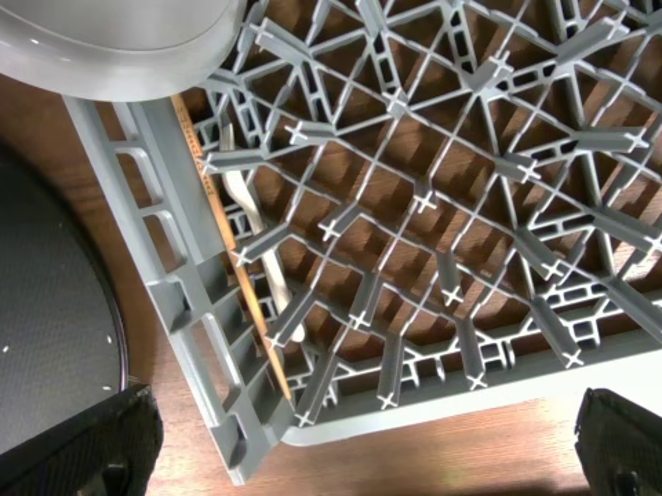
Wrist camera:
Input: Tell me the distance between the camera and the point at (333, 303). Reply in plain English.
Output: The point at (333, 303) lies at roughly 344 mm from the camera.
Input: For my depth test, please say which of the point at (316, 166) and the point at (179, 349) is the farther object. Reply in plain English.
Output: Looking at the point at (316, 166) and the point at (179, 349), the one further back is the point at (316, 166).
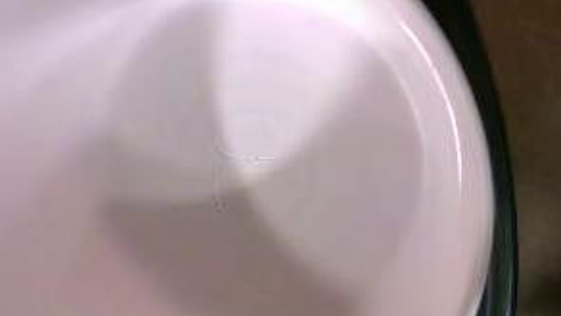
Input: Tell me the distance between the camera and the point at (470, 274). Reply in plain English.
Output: The point at (470, 274) lies at roughly 113 mm from the camera.
